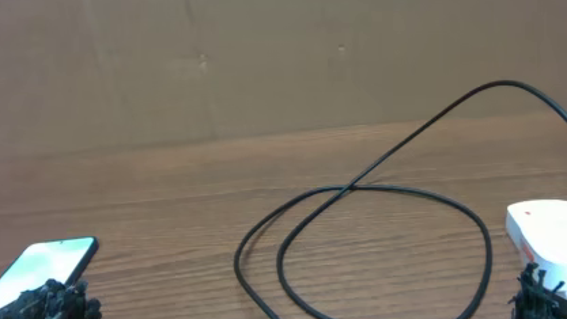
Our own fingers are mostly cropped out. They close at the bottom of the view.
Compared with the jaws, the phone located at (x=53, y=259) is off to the left.
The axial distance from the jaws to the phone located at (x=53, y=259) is 26.6 centimetres.
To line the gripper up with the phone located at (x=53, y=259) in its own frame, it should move 24.2 centimetres to the left and 20.6 centimetres down.
